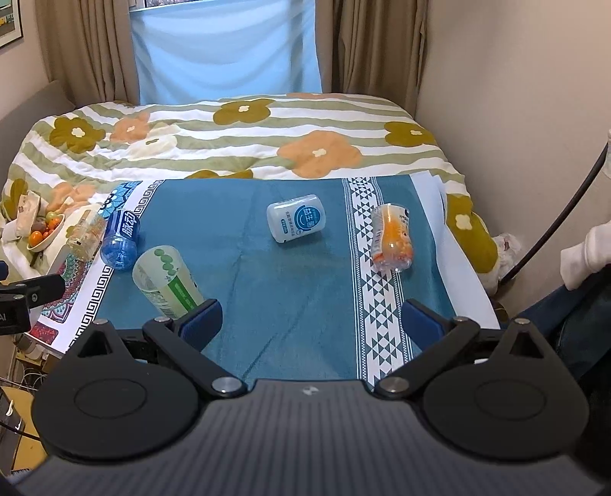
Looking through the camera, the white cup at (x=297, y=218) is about 0.408 m away.
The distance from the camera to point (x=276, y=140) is 1.010 m.
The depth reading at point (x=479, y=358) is 0.077 m.
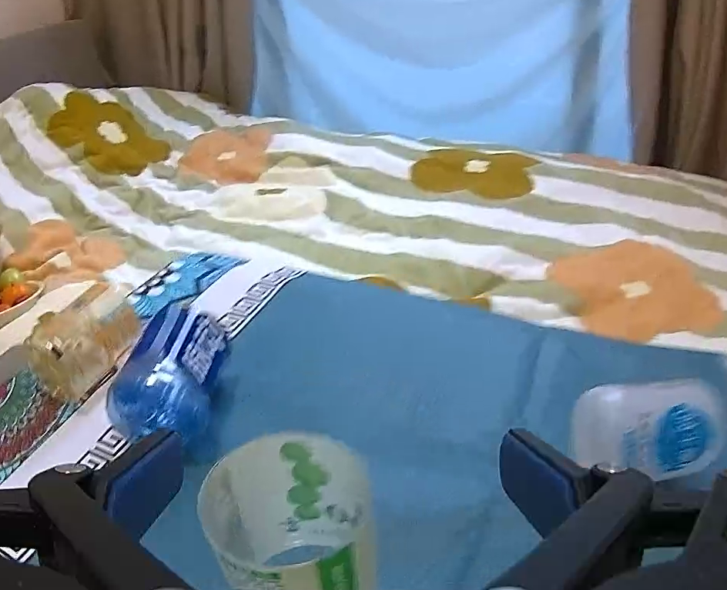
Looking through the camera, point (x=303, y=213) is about 1.063 m away.
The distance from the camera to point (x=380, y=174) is 1.174 m.
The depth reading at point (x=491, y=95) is 1.551 m.
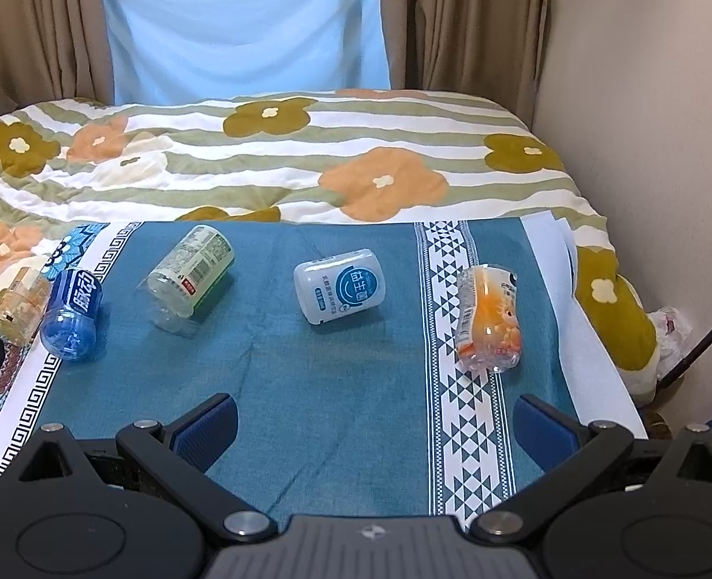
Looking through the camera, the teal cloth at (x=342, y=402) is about 0.369 m away.
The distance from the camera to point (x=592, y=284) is 0.606 m.
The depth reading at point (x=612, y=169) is 0.959 m.
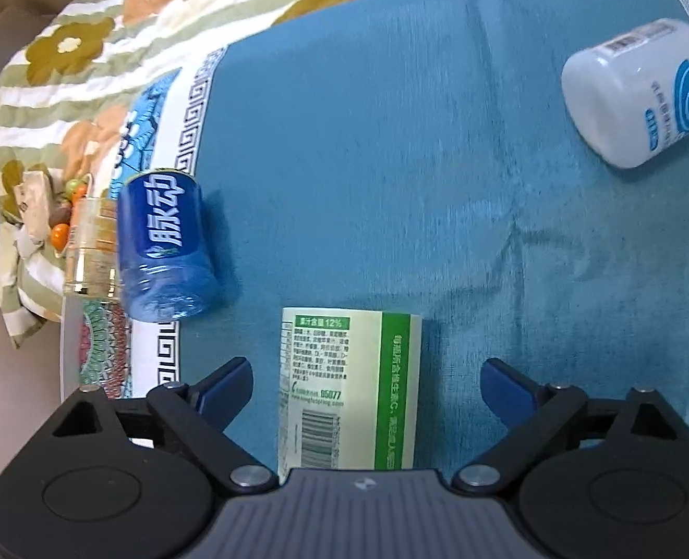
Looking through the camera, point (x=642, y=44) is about 0.108 m away.
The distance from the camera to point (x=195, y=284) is 0.221 m.
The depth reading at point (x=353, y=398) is 0.140 m.
